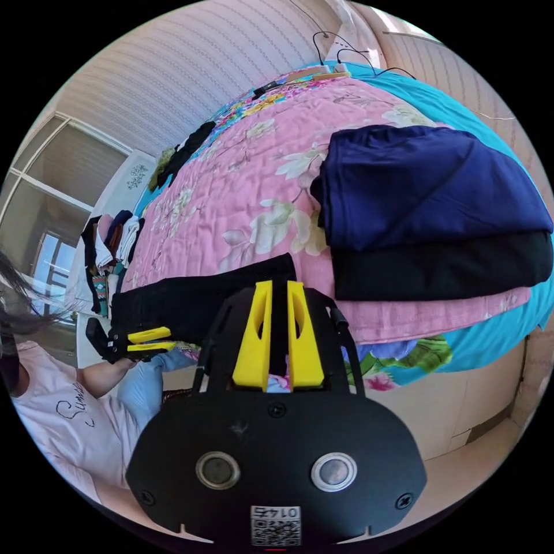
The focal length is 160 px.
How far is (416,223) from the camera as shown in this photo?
0.110 meters

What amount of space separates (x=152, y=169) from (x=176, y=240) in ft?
6.677

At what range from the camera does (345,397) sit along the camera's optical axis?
46 millimetres

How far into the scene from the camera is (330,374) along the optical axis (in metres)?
0.059

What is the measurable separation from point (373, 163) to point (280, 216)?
157 millimetres

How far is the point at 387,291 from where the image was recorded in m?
0.133

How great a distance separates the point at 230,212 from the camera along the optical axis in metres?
0.315

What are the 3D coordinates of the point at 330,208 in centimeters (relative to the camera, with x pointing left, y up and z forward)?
(-5.7, 8.0, 16.0)

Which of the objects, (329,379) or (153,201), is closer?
(329,379)

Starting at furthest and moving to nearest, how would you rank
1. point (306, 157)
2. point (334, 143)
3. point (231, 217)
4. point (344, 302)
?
point (231, 217)
point (306, 157)
point (334, 143)
point (344, 302)

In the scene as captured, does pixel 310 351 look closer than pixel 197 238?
Yes

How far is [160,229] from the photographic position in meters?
0.576

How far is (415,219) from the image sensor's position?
4.35 inches

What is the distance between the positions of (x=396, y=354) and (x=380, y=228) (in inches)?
5.30

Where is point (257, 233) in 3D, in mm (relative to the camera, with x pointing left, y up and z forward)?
(35, 82, 265)

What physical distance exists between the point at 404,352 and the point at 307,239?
0.183 metres

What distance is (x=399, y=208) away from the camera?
0.123m

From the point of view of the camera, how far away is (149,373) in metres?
0.478

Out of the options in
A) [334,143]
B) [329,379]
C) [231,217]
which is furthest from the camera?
[231,217]

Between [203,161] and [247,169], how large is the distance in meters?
0.381

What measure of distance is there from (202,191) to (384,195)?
0.507 m

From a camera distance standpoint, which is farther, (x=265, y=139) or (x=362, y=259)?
(x=265, y=139)

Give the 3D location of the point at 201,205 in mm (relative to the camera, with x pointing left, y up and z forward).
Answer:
(219, 218, 400)
